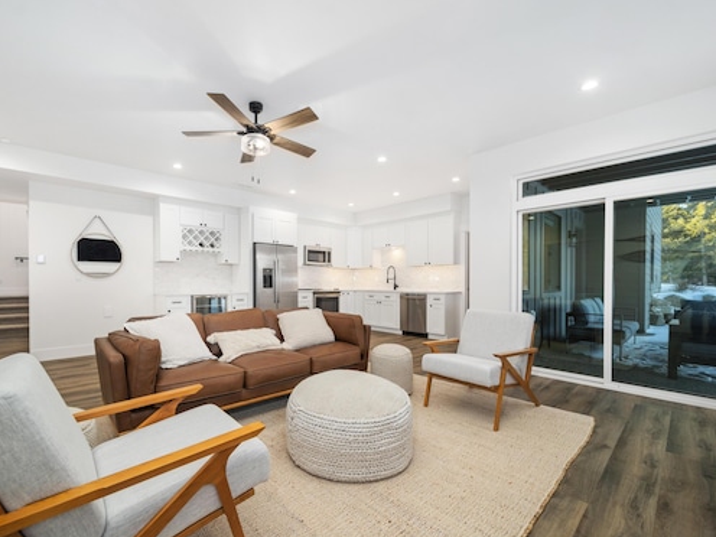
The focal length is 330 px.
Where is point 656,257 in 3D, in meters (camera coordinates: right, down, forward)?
(2.78, -0.09, 3.45)

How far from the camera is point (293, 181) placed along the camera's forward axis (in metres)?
5.25

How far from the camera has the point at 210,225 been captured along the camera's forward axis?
5423mm

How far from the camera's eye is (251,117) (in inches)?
122

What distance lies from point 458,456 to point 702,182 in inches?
126

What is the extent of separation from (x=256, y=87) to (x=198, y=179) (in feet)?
9.80

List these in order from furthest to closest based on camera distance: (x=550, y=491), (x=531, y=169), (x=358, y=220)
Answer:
(x=358, y=220) > (x=531, y=169) > (x=550, y=491)

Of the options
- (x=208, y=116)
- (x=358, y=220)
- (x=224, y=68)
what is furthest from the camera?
(x=358, y=220)

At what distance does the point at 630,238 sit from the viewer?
3.55 metres

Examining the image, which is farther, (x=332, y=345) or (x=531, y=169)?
(x=531, y=169)

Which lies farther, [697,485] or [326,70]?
[326,70]

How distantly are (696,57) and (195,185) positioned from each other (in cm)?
562

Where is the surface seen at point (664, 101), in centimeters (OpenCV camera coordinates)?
(267, -147, 328)

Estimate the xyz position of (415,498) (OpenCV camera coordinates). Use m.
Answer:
(0.27, 1.18, 1.66)

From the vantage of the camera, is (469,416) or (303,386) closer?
(303,386)

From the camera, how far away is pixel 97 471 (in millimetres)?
1078

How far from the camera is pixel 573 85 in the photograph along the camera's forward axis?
116 inches

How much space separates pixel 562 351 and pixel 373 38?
381cm

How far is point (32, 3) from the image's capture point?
176 cm

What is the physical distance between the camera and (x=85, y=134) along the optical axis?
11.0 feet

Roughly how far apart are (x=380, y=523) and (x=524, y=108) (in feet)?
11.6

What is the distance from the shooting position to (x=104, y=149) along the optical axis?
12.3 feet

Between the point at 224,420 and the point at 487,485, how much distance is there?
1.45 metres
